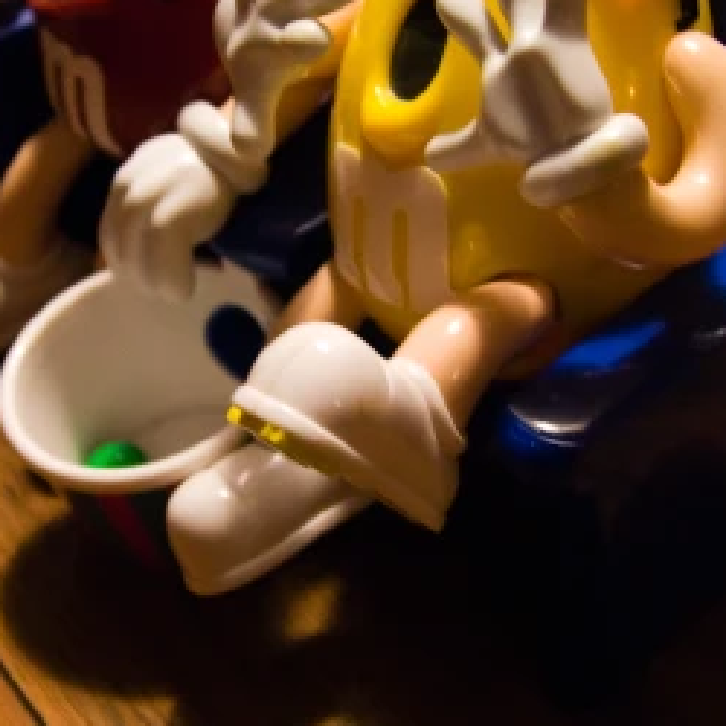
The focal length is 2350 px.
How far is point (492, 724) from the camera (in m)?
0.457
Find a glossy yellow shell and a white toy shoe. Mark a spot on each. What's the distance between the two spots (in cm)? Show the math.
Glossy yellow shell: pixel (396, 129), depth ~ 42.3 cm
White toy shoe: pixel (355, 419), depth ~ 40.1 cm
Difference in the image plane ~ 5.2 cm
Depth difference = 42.3 - 40.1 = 2.2 cm
Straight-line distance = sqrt(difference in the image plane**2 + depth difference**2) = sqrt(5.2**2 + 2.2**2) = 5.6 cm
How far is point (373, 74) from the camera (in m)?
0.432
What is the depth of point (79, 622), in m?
0.487
